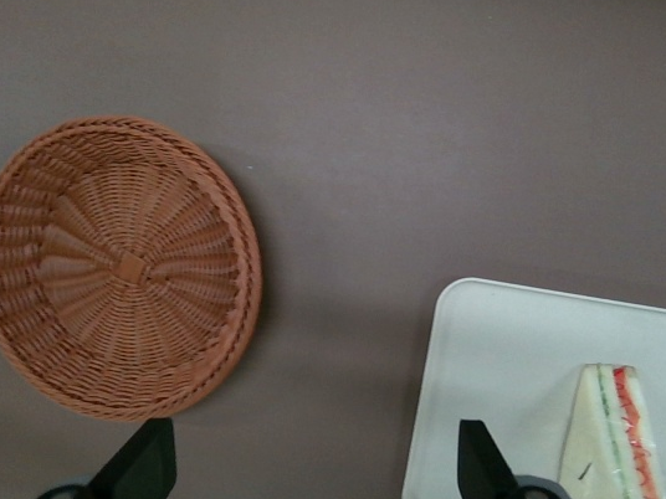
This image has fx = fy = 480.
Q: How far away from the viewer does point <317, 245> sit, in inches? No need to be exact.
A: Looking through the camera, point <317, 245> is about 19 in away.
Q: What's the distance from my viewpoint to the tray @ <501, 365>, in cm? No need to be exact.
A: The z-distance from the camera to the tray @ <501, 365> is 47 cm.
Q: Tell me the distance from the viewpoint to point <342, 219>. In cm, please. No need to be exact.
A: The distance from the camera to point <342, 219> is 49 cm.
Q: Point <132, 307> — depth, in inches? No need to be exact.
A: The camera is separated from point <132, 307> by 20 in.
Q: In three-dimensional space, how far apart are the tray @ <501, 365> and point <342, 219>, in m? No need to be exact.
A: Straight-line distance, the tray @ <501, 365> to point <342, 219>: 0.22 m.
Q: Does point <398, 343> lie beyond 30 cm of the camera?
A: yes
